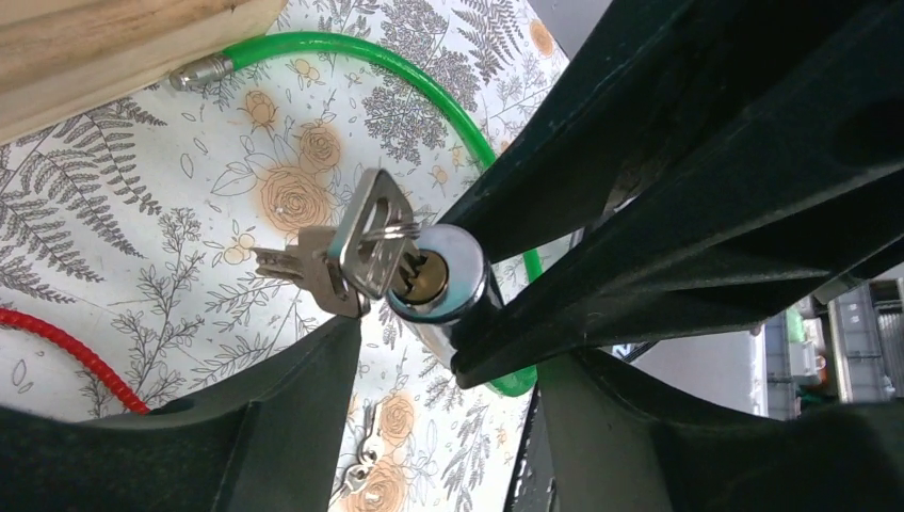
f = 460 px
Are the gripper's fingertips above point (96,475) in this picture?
Yes.

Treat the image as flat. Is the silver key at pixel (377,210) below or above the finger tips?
In the image, the silver key at pixel (377,210) is above the finger tips.

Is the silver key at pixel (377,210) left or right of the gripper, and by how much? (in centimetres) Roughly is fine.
Just about 1cm left.

